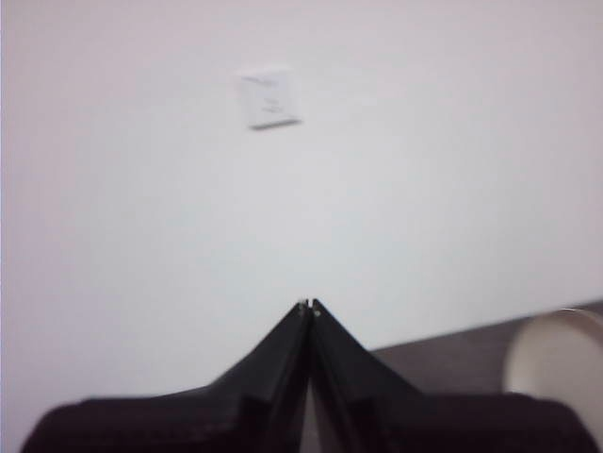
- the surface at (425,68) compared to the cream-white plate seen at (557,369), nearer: The cream-white plate seen at (557,369)
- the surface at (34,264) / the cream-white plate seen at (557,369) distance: 83.2 cm
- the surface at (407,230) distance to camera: 80.1 cm
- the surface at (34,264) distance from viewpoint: 71.9 cm
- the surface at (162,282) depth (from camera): 75.1 cm
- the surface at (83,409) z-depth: 5.6 cm
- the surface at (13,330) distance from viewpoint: 72.6 cm
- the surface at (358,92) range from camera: 77.4 cm
